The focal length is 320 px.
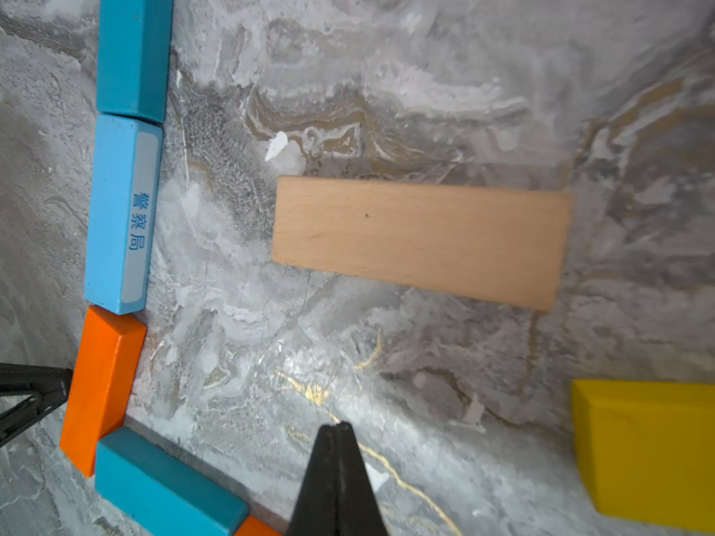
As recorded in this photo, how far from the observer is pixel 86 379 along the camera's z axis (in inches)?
6.24

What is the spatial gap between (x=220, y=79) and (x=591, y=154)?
0.141 m

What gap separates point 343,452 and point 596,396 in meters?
0.070

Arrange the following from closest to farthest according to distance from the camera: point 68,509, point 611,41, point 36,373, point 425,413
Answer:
point 611,41
point 425,413
point 36,373
point 68,509

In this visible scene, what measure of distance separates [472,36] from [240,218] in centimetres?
10.7

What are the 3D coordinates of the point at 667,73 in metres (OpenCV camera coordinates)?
(0.082, -0.048, 0.088)

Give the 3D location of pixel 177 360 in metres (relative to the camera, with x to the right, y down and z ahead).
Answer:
(-0.092, 0.044, 0.156)

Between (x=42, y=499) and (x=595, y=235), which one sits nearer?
(x=595, y=235)

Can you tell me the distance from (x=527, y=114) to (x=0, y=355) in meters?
0.351

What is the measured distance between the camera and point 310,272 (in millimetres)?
128

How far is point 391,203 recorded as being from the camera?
100 millimetres

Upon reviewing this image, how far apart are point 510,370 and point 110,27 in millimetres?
209

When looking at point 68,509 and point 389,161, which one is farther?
point 68,509

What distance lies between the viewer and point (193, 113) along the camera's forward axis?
140 millimetres

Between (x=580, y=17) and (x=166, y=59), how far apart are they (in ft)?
0.528

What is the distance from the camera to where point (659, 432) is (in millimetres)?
84

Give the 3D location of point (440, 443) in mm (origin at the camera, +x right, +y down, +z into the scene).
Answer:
(29, 59, 116)

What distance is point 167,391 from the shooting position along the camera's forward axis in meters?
0.160

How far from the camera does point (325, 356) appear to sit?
129 millimetres

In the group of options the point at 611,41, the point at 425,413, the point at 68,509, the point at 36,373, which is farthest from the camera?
the point at 68,509

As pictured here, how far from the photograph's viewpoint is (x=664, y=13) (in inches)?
3.44

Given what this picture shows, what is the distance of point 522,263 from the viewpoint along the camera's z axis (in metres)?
0.089

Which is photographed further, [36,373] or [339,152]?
[36,373]
